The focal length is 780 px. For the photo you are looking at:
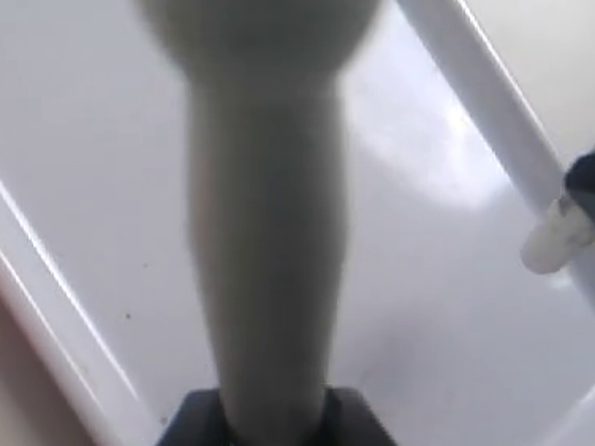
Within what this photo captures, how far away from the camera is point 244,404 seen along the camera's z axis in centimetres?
10.4

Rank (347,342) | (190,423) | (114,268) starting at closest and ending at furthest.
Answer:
(190,423), (114,268), (347,342)

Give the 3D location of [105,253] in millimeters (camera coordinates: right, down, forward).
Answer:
(-54, 9, 217)

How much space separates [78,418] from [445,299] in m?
0.121

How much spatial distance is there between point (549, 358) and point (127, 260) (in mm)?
145

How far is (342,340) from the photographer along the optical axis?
0.238 m

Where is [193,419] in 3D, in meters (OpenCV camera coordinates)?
(-0.014, 0.026, 0.102)

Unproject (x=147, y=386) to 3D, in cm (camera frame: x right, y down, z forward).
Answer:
(-4.1, 4.5, 21.3)

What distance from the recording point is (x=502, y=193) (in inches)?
10.72

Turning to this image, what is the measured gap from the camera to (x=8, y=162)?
0.213 m

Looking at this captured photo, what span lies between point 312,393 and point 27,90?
0.150 m

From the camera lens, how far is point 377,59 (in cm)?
26.6

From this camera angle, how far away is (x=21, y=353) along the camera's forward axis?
8.03 inches

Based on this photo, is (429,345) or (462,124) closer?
(429,345)

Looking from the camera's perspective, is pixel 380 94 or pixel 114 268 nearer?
pixel 114 268

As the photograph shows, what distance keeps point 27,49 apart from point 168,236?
67 mm

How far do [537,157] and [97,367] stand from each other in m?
0.168

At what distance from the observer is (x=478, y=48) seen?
11.07 inches

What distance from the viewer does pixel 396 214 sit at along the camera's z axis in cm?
25.5

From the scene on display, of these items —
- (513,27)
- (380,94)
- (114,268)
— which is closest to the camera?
(114,268)

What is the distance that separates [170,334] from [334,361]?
5.2 centimetres

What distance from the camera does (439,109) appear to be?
0.888ft

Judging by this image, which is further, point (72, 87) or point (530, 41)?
point (530, 41)
